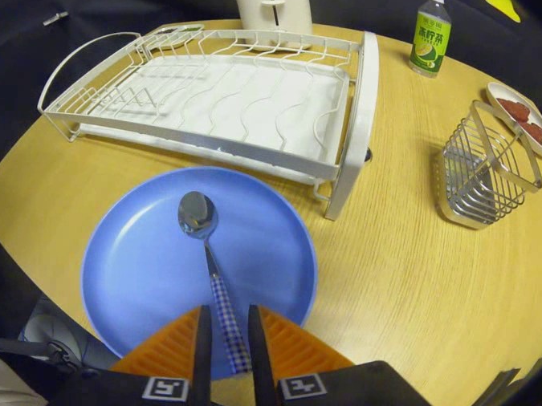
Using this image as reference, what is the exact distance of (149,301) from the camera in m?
0.18

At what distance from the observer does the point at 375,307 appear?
0.18 m

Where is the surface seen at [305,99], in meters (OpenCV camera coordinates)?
(0.047, -0.147, 0.305)

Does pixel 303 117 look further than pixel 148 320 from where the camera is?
Yes

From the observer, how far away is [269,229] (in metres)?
0.20

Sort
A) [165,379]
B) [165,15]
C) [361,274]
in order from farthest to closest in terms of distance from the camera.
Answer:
[165,15], [361,274], [165,379]

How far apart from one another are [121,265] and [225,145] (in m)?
0.14

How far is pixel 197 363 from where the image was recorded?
8.0 centimetres

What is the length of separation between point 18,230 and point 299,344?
0.37m

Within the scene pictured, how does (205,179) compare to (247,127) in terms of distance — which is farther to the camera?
(247,127)

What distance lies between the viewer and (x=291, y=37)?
29.5 cm

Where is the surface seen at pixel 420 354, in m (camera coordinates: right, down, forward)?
(0.127, 0.136, 0.150)

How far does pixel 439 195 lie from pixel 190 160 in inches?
10.28

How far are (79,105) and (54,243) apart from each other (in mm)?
304

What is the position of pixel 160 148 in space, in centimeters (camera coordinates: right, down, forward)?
(-12.5, -7.3, 27.9)

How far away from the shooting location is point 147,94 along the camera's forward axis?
316mm

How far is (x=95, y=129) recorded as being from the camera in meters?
0.30

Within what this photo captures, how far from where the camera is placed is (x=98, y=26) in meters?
0.54

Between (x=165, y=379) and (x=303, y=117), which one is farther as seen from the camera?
(x=303, y=117)

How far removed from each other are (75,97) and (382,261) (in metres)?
0.59

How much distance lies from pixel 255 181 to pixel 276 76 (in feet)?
0.76

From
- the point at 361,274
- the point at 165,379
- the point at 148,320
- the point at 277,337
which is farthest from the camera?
the point at 361,274

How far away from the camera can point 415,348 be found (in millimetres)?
155
